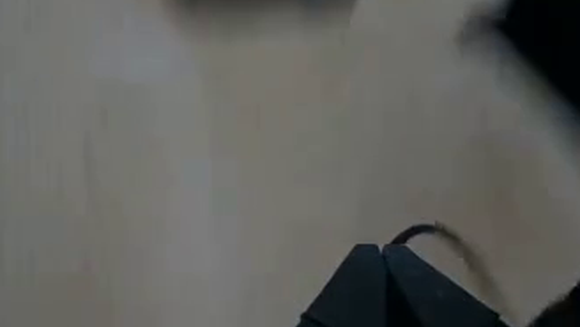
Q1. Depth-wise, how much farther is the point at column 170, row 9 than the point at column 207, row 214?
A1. The distance from the camera to the point at column 170, row 9 exceeds that to the point at column 207, row 214 by 43 millimeters.

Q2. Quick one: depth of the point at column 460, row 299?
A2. Relative to the camera, the point at column 460, row 299 sits at a depth of 78 millimeters.

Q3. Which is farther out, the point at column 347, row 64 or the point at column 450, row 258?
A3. Seen from the camera, of the point at column 347, row 64 and the point at column 450, row 258 the further one is the point at column 347, row 64.

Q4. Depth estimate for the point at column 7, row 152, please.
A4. The z-distance from the camera to the point at column 7, row 152 is 205 millimeters.

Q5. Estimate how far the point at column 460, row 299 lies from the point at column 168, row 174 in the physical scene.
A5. The point at column 460, row 299 lies at a distance from the point at column 168, row 174 of about 139 millimeters.

